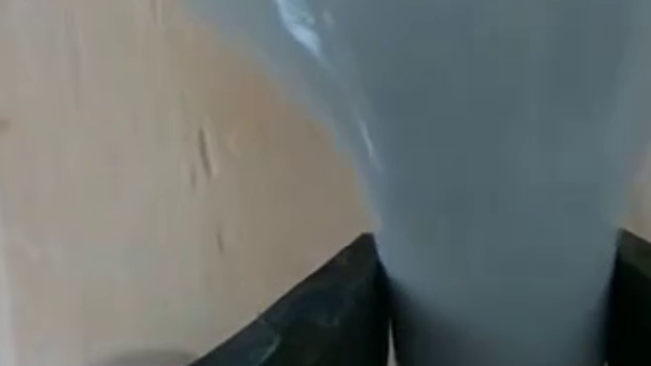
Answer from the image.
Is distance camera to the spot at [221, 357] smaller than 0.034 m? no
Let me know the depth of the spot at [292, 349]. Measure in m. 0.068 m.
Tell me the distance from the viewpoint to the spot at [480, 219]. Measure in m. It's roughly 0.088 m from the lens.
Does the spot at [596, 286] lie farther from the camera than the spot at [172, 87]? no
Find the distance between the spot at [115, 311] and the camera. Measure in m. It's 0.134 m away.
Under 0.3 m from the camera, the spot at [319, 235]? yes
